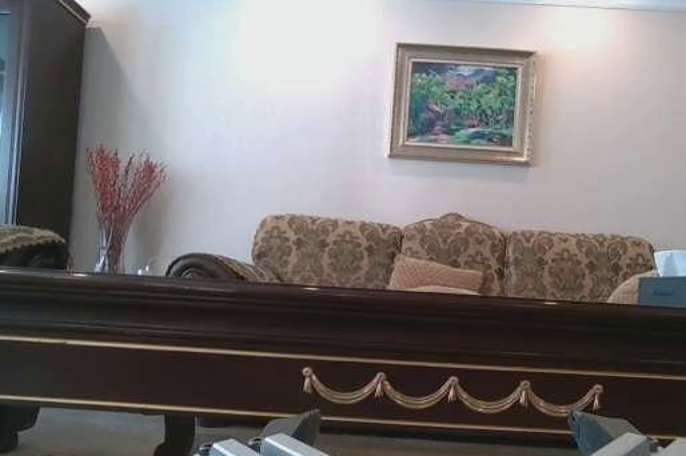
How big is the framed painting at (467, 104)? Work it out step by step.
Physical size ≈ 79.4 cm
Endpoints: (394, 100), (533, 108)
Apparent size = √((533 − 394)² + (108 − 100)²) = 139 px
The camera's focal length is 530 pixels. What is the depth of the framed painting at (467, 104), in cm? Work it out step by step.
Depth = focal length × physical size / apparent size = 530 × 79.4 / 139 = 302.7 cm
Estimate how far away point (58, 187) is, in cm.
286.9
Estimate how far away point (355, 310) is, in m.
0.78
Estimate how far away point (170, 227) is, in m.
2.99
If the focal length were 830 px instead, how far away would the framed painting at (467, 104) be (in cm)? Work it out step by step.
Depth = focal length × physical size / apparent size = 830 × 79.4 / 139 = 474.1 cm
